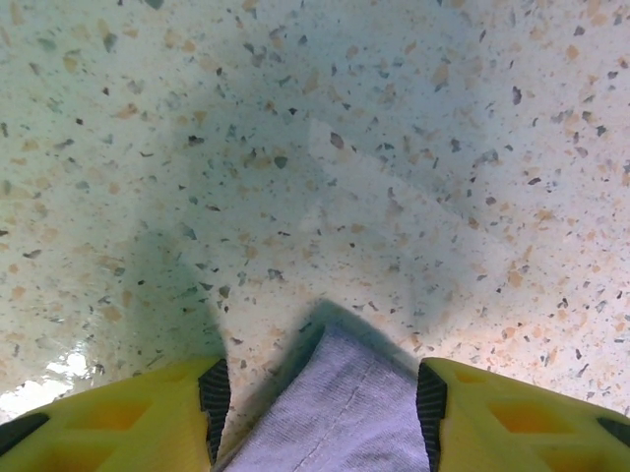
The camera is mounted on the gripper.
Input: What's the camera's distance to the spot at pixel (529, 227)? Use a full sentence.
Output: The range from the camera to the spot at pixel (529, 227) is 99 mm.
Input: Let me check the distance from the spot at pixel (42, 242) to the spot at pixel (469, 24). Use a full sentence.
Output: The distance of the spot at pixel (42, 242) from the spot at pixel (469, 24) is about 103 mm.
Input: Is the spot at pixel (623, 252) or the spot at pixel (42, 242) the nearer one? Use a full sentence.
Output: For the spot at pixel (623, 252) versus the spot at pixel (42, 242), closer to the camera is the spot at pixel (42, 242).
Input: Find the depth of the spot at pixel (469, 24). Use a full sentence.
Output: The distance from the camera to the spot at pixel (469, 24) is 84 mm.
